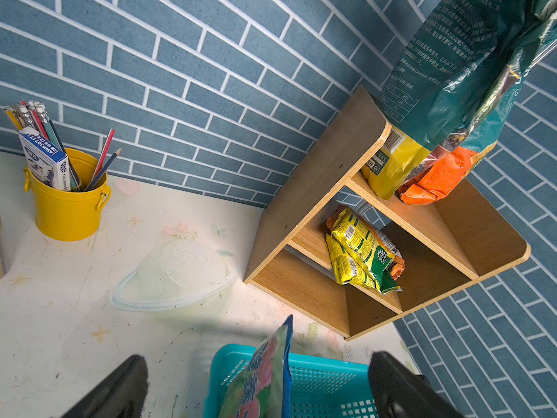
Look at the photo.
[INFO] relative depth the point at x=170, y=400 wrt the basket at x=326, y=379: -8.9 cm.
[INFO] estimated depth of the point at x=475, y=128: 33.1 cm.
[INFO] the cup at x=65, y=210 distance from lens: 33.7 cm.
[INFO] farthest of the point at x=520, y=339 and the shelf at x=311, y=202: The point at x=520, y=339.
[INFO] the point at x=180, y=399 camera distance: 33.4 cm.
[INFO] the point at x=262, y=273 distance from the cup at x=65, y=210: 40.2 cm.
